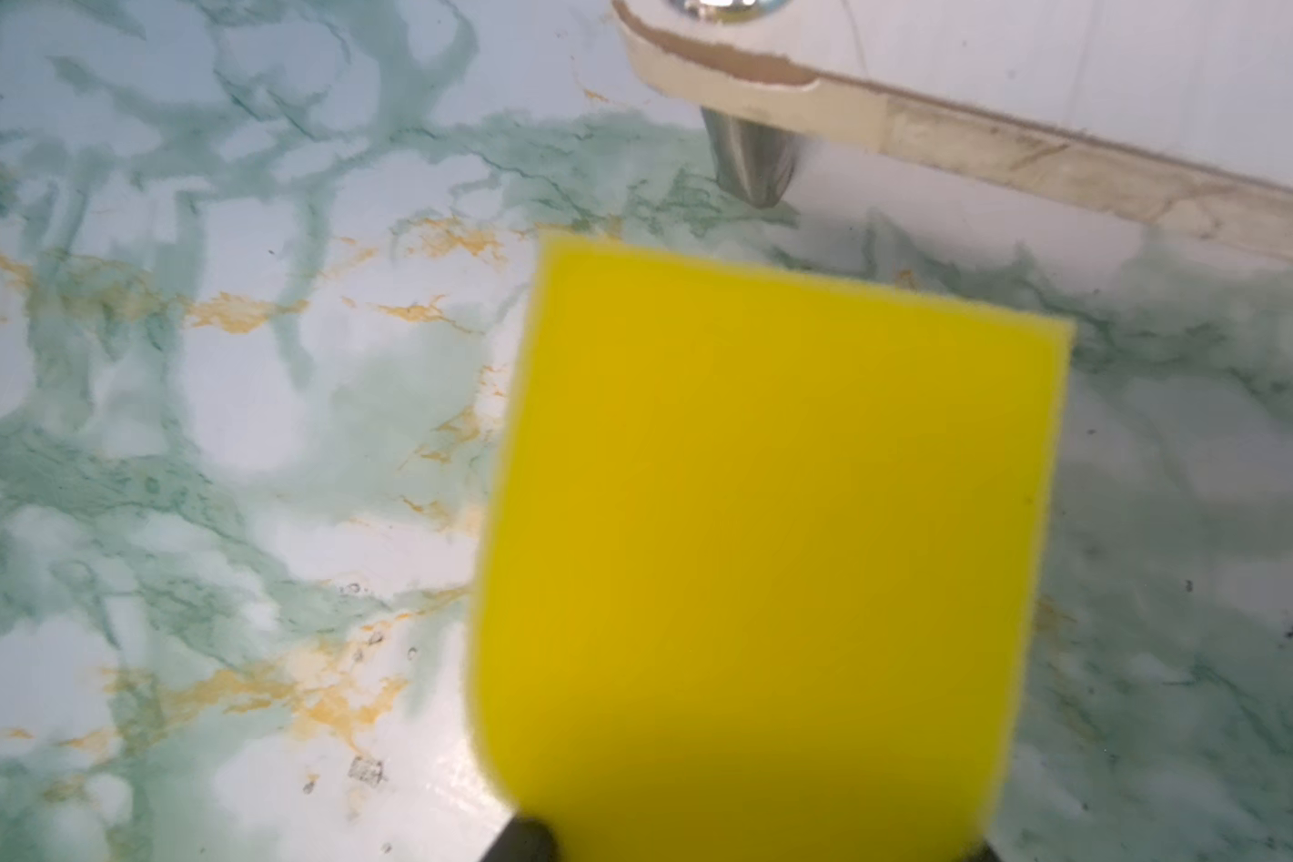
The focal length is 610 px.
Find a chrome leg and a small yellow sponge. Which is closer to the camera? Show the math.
Chrome leg: at (753, 149), depth: about 14.9 cm
Small yellow sponge: at (766, 540), depth: about 7.5 cm
Depths: 7.5 < 14.9
Closer: small yellow sponge
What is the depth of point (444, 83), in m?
0.18
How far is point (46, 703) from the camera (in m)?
0.17
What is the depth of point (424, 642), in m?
0.16
